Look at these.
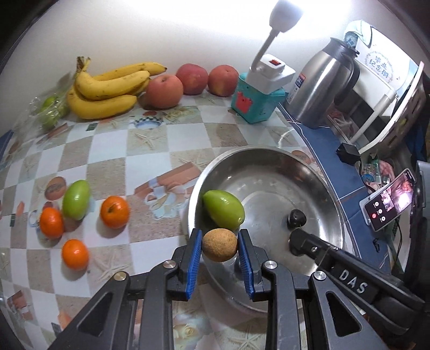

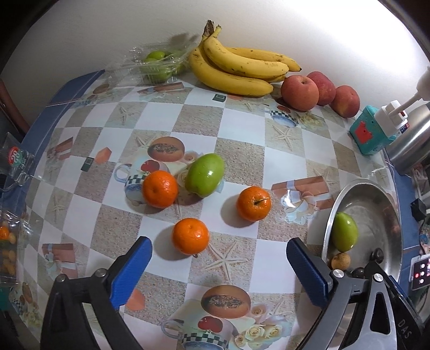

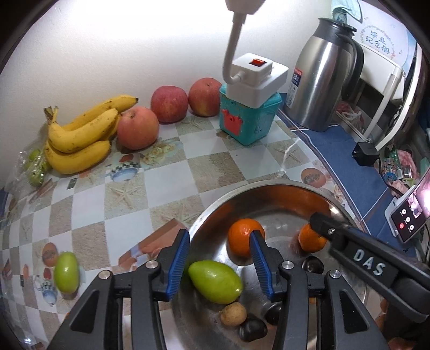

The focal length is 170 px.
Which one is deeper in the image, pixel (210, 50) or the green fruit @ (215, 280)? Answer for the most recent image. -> Pixel (210, 50), by depth.
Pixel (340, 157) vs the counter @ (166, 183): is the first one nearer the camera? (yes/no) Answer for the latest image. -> No.
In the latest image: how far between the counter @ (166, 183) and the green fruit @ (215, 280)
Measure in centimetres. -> Best guess: 14 cm.
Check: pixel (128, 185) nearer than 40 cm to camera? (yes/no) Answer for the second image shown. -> Yes.
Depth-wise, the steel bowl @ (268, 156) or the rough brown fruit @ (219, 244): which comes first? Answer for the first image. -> The rough brown fruit, I think.
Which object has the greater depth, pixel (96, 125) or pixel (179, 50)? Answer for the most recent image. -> Pixel (179, 50).
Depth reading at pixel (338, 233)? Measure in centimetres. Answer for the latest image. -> 10 cm or so.
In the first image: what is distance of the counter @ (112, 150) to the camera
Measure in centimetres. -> About 21 cm from the camera.
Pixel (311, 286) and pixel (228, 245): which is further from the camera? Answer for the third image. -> Pixel (228, 245), it's more distant.
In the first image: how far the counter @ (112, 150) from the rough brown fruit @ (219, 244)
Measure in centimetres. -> It's about 22 cm.
